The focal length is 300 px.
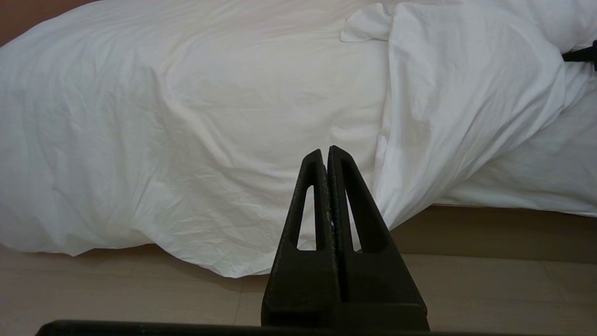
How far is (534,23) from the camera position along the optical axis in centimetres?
48.9

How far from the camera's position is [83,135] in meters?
0.572

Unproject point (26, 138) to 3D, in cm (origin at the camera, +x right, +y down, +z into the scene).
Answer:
(-53.5, -6.3, 59.2)

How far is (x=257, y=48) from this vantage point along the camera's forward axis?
56.2 centimetres

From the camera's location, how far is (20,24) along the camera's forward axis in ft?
4.539

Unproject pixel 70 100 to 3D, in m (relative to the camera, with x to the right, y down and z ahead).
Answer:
(-0.424, -0.130, 0.560)

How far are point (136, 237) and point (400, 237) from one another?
0.663m

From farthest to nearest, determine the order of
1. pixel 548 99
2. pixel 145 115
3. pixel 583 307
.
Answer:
1. pixel 583 307
2. pixel 145 115
3. pixel 548 99

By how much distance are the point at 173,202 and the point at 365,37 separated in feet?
1.623

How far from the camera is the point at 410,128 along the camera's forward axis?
0.464 m

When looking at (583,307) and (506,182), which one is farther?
(583,307)

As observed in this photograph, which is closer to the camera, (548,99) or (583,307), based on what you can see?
(548,99)

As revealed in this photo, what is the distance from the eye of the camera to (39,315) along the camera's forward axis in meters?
0.752

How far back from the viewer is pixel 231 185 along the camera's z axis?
1.869 ft

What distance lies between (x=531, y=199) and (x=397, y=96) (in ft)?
1.189

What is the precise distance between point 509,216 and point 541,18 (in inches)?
19.11

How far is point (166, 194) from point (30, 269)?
22.88 inches

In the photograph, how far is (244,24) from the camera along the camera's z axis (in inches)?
25.20

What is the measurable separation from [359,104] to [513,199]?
38.0 cm

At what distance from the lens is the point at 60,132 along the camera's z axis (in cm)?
57.9

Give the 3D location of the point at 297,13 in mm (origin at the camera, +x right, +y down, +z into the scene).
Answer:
(-2, -368, 708)

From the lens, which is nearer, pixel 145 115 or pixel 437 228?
pixel 145 115

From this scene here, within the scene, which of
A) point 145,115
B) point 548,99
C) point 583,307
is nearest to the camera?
point 548,99
